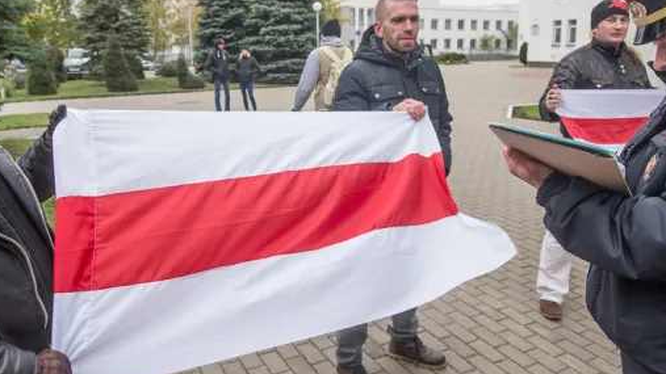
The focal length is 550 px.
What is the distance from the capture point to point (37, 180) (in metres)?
2.16

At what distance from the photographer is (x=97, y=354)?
6.38 ft

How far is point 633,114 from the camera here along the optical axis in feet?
14.6

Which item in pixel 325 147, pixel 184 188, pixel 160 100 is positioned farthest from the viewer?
pixel 160 100

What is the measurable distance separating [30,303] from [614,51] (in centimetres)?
441

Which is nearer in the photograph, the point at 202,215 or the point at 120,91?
the point at 202,215

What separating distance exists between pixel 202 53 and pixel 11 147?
22225mm

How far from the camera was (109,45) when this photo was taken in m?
25.7

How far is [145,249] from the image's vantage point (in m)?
2.13

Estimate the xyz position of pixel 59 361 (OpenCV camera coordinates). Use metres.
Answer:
(-0.85, 0.54, 1.71)

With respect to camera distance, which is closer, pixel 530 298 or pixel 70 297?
pixel 70 297

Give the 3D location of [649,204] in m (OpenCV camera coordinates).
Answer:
(0.88, 0.04, 1.59)

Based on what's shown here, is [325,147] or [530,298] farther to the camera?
[530,298]

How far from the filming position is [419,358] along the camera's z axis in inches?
152

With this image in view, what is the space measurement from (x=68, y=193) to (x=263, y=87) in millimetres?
26049

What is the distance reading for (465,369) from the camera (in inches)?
150

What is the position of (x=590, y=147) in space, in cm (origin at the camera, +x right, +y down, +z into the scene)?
(70, -11, 154)

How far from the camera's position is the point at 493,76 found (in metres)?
32.1

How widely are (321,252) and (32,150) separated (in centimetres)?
131

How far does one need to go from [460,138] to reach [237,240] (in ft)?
36.2

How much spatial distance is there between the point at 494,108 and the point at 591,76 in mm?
13569

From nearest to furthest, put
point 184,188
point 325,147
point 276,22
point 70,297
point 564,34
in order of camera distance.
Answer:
point 70,297 → point 184,188 → point 325,147 → point 276,22 → point 564,34

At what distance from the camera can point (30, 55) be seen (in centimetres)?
889
